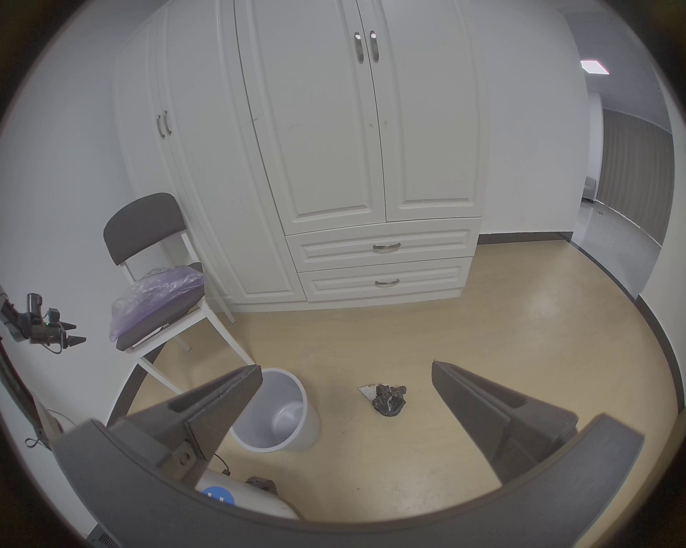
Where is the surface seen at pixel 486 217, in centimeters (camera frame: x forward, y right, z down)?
(113.8, 107.5, -42.7)

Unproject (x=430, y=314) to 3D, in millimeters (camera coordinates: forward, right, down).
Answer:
(842, 428, 193)

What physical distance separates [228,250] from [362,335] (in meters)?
0.735

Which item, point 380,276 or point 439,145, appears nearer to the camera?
point 439,145

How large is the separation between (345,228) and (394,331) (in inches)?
19.69

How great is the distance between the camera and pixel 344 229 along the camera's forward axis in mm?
696

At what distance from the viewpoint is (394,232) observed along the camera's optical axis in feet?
2.261

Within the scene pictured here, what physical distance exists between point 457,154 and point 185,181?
104.9 cm

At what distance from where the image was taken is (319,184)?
601mm

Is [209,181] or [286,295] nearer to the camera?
[209,181]

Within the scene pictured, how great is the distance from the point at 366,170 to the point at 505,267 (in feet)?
3.775

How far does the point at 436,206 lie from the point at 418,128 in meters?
0.280

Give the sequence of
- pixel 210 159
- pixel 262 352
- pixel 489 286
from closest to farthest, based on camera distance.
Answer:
pixel 210 159 → pixel 262 352 → pixel 489 286

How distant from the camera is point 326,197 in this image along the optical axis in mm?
628

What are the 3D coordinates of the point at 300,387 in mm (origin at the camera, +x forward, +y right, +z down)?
(424, -109, 292)

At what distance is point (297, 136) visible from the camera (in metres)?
0.503

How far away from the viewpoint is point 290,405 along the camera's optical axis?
568 millimetres

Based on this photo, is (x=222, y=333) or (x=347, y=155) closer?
(x=347, y=155)

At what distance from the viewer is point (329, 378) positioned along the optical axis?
66.6 centimetres

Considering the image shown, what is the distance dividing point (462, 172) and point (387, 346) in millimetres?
738

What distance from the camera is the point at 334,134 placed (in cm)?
50.0

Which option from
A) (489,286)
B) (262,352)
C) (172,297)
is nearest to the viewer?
(172,297)

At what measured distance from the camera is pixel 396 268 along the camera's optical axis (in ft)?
2.589
